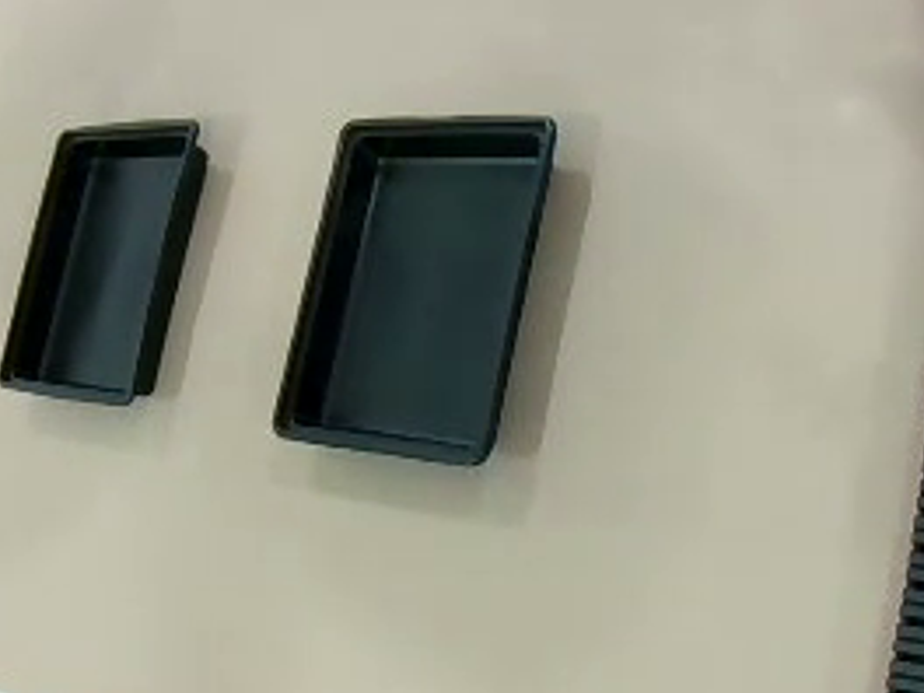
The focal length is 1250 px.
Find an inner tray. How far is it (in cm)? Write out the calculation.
Pixel: (110, 239)
Opposite edges: (72, 395), (137, 127)
Apparent size = sqrt((137 - 72)**2 + (395 - 127)**2) = 276 px
Physical size ~ 18.8 cm
Depth = focal length * physical size / apparent size = 1250 * 18.8 / 276 = 85.1 cm
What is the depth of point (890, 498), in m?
0.547
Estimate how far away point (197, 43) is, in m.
0.836
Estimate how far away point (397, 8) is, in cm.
75.0
